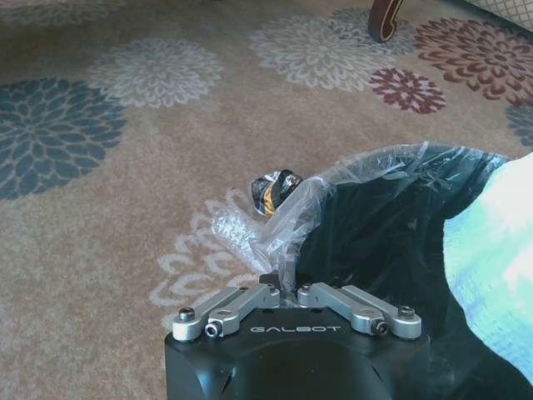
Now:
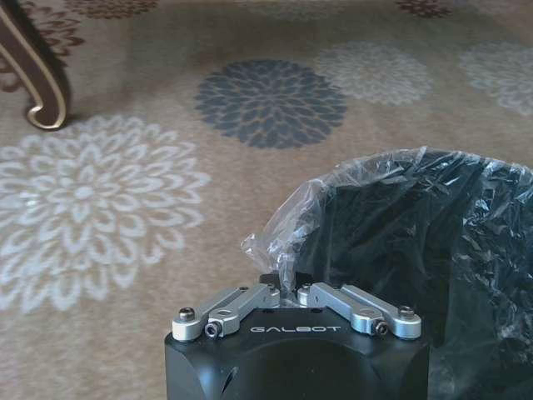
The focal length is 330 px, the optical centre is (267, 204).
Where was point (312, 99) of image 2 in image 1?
[83, 120]
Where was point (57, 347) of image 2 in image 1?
out of view
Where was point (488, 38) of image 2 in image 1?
[278, 13]
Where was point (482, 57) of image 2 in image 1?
[272, 34]
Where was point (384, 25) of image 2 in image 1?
[171, 15]
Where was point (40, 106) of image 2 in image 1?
out of view
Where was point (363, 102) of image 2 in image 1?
[145, 110]
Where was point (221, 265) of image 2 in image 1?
out of view
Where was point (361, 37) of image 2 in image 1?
[145, 34]
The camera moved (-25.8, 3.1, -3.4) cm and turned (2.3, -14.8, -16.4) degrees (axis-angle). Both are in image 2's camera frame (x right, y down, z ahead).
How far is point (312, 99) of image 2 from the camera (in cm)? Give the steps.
Match in image 1: (83, 120)
Lens distortion: small
Without the rotation = (83, 120) rotated by (-2.3, 14.8, 16.4) degrees = (208, 109)
Parallax in x = 208 − 312 = -104 px
Pixels from centre = 208 − 267 = -59 px
Depth = (focal length × move right − pixels from centre × move ahead) ÷ parallax = (330 × (-25.8) − (-59) × (-3.4)) ÷ (-104) = (-8514 − 200.6) ÷ (-104) = -8714.6 ÷ (-104) = 83.8 cm
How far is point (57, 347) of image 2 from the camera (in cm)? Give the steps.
Match in image 1: out of view, so can't triangulate
Depth by eye ≈ 44.0 cm
